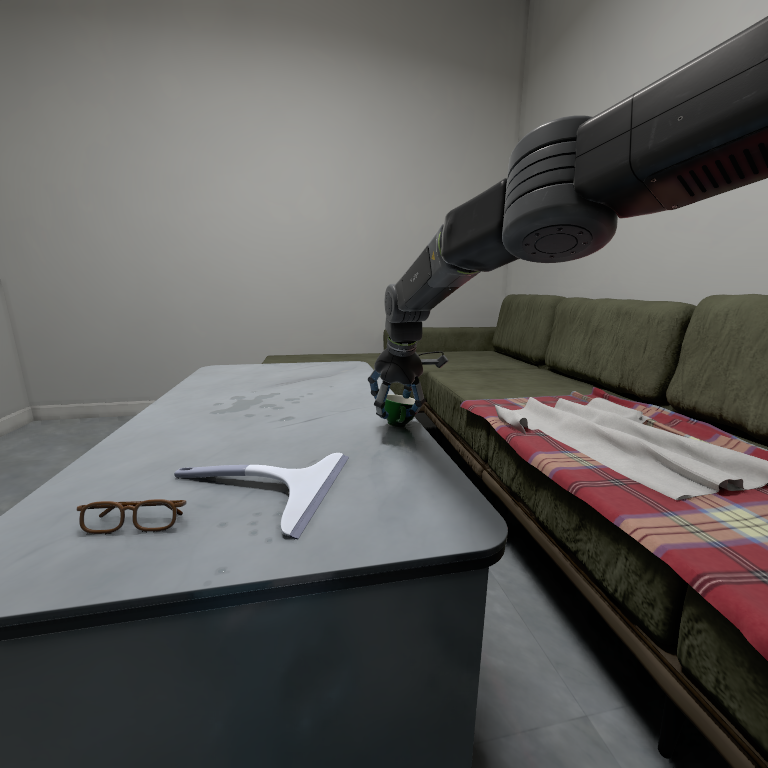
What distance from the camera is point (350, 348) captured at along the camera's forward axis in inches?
110.93

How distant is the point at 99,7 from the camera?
2082 mm

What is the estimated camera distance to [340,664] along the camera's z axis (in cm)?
48.4

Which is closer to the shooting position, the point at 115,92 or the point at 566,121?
the point at 566,121

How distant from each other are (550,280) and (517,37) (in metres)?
1.70

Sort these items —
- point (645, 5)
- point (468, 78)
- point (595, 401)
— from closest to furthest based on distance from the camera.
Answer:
1. point (595, 401)
2. point (645, 5)
3. point (468, 78)

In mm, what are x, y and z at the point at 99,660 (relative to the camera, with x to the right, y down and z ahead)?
(-314, 306, 415)

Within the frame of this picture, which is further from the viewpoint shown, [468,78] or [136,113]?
[468,78]

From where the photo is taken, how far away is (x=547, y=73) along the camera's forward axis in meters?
2.36

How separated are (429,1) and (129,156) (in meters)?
2.12

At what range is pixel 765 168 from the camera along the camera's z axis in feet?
0.83

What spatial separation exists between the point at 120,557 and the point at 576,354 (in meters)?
1.88

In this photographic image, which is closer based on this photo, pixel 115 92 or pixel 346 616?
pixel 346 616

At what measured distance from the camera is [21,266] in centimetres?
228.9

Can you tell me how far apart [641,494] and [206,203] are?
271.5cm

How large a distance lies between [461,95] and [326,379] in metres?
2.40

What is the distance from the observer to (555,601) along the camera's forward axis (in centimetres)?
106.8

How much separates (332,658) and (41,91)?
318.7cm

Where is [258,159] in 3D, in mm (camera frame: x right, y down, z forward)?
(-805, -1440, 2408)

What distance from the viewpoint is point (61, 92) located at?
2.13 m

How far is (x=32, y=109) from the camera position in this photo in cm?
212.7

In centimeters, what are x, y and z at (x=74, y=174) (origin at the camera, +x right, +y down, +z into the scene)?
(-184.3, -124.7, 223.5)

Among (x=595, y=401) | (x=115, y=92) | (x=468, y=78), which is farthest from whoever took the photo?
(x=468, y=78)
